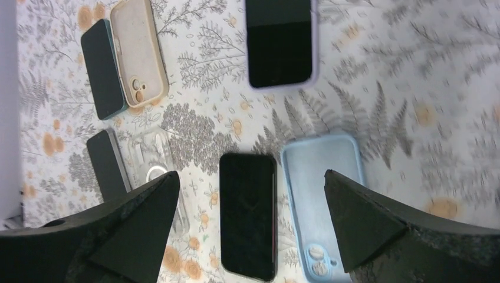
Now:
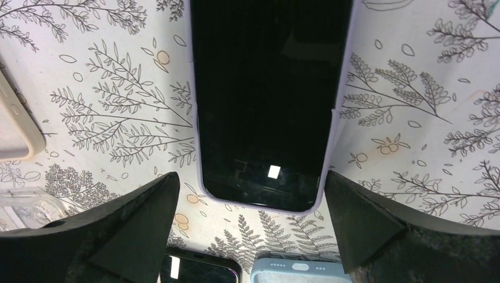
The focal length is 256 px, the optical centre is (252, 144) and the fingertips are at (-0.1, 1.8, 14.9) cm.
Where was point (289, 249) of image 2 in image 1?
[307, 131]
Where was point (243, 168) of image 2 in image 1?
[270, 63]
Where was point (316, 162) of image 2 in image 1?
[308, 46]
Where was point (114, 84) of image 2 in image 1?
[208, 42]
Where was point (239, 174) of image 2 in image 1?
[268, 67]
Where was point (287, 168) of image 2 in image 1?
[292, 55]
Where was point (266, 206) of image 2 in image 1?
[285, 84]
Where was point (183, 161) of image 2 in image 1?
[240, 79]
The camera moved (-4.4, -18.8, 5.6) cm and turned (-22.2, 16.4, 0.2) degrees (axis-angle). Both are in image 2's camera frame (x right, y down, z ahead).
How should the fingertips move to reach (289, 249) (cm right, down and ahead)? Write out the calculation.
Match in image 1: (307, 131)
Lens distortion: small
Without the rotation = (307, 131) rotated by (22.2, -16.4, -0.2) degrees = (233, 25)
Shift in y = 25 - 249 = -224 px
Pixels from centre = 25 - 144 = -119 px
Depth = (focal length × move down - pixels from centre × move ahead) / shift = (256 × (-18.8) - (-119) × 5.6) / (-224) = (-4812.8 - (-666.4)) / (-224) = -4146.4 / (-224) = 18.5 cm
Right of the camera = (x - centre x) × depth / focal length = (289 - 252) × 18.5 / 256 = 2.7 cm
Down from the camera = (y - centre y) × depth / focal length = (249 - 144) × 18.5 / 256 = 7.6 cm
From the fingertips = (right, down, depth) - fingertips = (2.7, 7.6, 18.5) - (-0.1, 1.8, 14.9) = (2.8, 5.8, 3.6) cm
Between the fingers? no
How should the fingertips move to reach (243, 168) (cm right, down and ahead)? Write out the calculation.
Match in image 1: (270, 63)
Lens distortion: small
Without the rotation = (270, 63) rotated by (22.2, -16.4, -0.2) degrees = (189, -74)
Shift in y = -74 - 168 = -242 px
Pixels from centre = -74 - 144 = -218 px
Depth = (focal length × move down - pixels from centre × move ahead) / shift = (256 × (-18.8) - (-218) × 5.6) / (-242) = (-4812.8 - (-1220.8)) / (-242) = -3592 / (-242) = 14.8 cm
Right of the camera = (x - centre x) × depth / focal length = (243 - 252) × 14.8 / 256 = -0.5 cm
Down from the camera = (y - centre y) × depth / focal length = (168 - 144) × 14.8 / 256 = 1.4 cm
From the fingertips = (right, down, depth) - fingertips = (-0.5, 1.4, 14.8) - (-0.1, 1.8, 14.9) = (-0.4, -0.4, -0.1) cm
Between the fingers? yes
